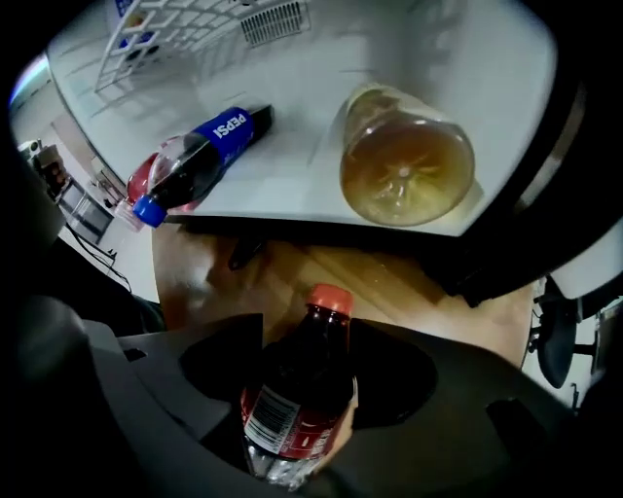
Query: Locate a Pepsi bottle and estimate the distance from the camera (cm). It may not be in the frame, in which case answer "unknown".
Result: [200, 155], 12 centimetres
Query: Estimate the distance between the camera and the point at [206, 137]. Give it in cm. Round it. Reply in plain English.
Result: 12 centimetres.
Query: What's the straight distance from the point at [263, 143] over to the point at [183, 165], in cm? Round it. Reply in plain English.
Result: Around 15 centimetres.
